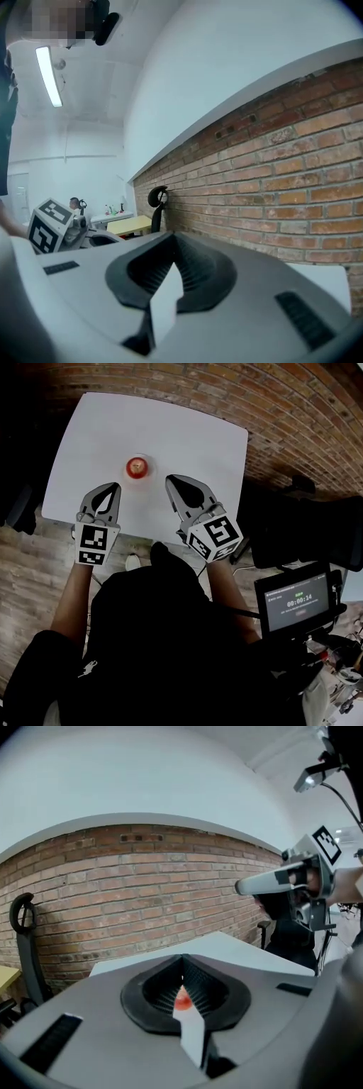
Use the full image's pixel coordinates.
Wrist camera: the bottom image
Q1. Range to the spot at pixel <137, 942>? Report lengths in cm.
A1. 52.6 centimetres

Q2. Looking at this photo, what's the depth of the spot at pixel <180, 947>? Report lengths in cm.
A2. 58.1 centimetres

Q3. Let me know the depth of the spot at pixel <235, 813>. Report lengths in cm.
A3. 54.1 centimetres

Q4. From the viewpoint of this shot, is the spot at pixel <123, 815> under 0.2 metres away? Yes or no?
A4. no

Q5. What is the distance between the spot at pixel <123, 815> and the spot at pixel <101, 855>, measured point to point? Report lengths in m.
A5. 0.215 metres

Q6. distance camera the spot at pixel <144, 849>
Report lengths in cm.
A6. 49.5 centimetres

